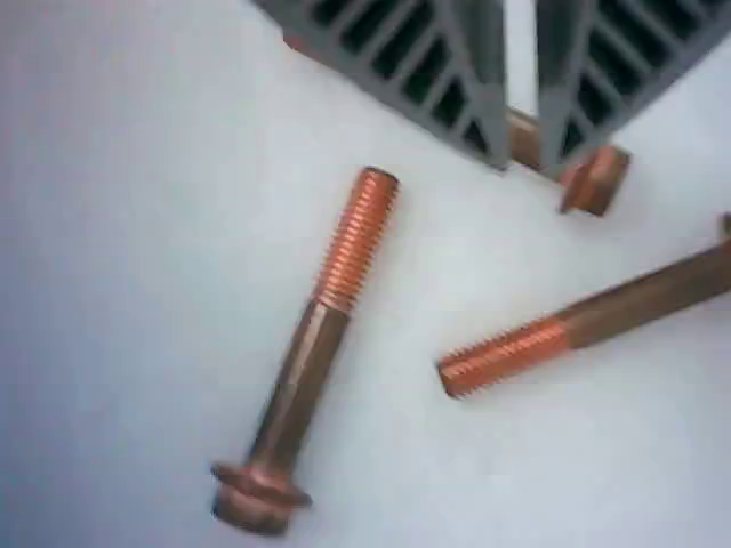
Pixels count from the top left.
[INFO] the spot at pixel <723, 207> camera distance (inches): 9.6
